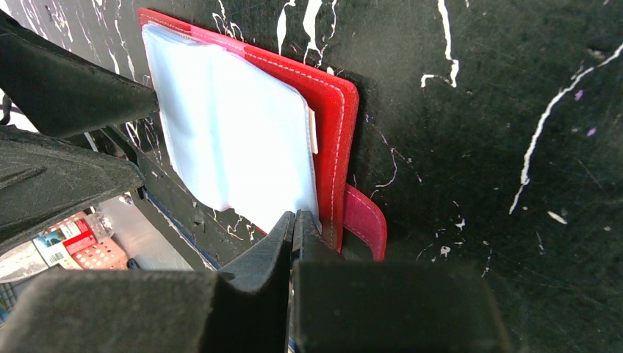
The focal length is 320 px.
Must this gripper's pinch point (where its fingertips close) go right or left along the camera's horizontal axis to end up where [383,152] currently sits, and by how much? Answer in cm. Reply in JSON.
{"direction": "right", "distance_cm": 3.2}

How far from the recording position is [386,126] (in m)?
0.105

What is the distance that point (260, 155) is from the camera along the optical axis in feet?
0.476

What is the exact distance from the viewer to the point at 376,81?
0.101m

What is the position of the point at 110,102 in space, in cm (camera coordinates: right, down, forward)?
(-12.3, -4.7, 19.3)

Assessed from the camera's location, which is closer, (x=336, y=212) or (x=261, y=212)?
(x=336, y=212)

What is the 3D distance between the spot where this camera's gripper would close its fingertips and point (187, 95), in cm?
8.6

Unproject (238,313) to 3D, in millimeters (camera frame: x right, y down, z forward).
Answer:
(-11, 20, 47)

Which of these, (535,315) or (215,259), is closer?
(535,315)

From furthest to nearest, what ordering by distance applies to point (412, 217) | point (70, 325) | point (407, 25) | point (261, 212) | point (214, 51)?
point (261, 212) → point (214, 51) → point (412, 217) → point (407, 25) → point (70, 325)

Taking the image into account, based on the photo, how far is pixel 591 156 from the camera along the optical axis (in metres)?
0.071

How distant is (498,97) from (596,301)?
0.196 ft

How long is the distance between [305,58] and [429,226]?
0.245ft

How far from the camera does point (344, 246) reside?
14.5 cm

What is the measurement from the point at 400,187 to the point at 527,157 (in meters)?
0.040

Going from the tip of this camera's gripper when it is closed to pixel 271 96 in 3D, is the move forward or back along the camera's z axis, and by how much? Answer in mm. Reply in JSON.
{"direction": "back", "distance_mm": 26}

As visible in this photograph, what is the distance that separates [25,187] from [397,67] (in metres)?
0.150

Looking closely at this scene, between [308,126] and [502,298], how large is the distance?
9.3 centimetres

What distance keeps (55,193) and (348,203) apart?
0.123 m

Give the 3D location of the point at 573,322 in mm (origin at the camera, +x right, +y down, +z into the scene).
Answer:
(74, 41, 90)

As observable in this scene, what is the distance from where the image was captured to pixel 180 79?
165mm

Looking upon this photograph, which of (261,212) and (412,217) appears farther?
(261,212)

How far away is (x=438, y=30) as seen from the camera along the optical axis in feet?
0.270

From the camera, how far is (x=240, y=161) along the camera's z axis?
6.30 inches

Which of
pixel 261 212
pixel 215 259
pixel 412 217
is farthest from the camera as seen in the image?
pixel 215 259

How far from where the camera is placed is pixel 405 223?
0.117m

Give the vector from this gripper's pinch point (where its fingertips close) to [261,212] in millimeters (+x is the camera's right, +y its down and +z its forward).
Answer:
(-19, 0, 20)
